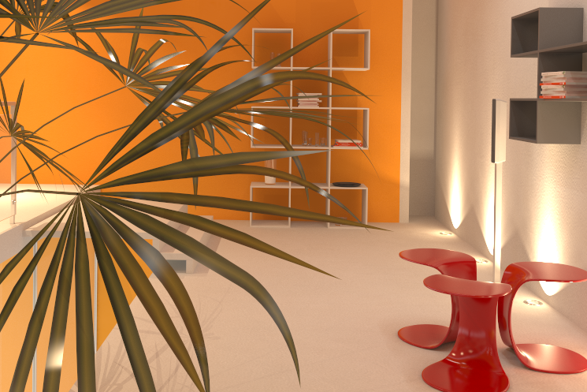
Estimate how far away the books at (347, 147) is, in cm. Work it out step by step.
Opposite edges: (332, 147), (358, 147)
Physical span ≈ 26.4 cm
Span in pixels = 358 − 332 = 26 px
Focal length ≈ 700 px
Distance = focal length × physical span / span in pixels = 700 × 26.4 / 26 = 710.8 cm
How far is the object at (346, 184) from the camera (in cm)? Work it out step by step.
Opposite edges: (332, 184), (361, 184)
Physical span ≈ 29.6 cm
Span in pixels = 361 − 332 = 29 px
Distance = focal length × physical span / span in pixels = 700 × 29.6 / 29 = 714.5 cm
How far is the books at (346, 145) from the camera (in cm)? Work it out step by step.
Opposite edges: (334, 145), (362, 145)
Physical span ≈ 28.9 cm
Span in pixels = 362 − 334 = 28 px
Distance = focal length × physical span / span in pixels = 700 × 28.9 / 28 = 722.5 cm
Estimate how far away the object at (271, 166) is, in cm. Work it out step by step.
Opposite edges: (270, 159), (270, 184)
Physical span ≈ 25.3 cm
Span in pixels = 184 − 159 = 25 px
Distance = focal length × physical span / span in pixels = 700 × 25.3 / 25 = 708.4 cm
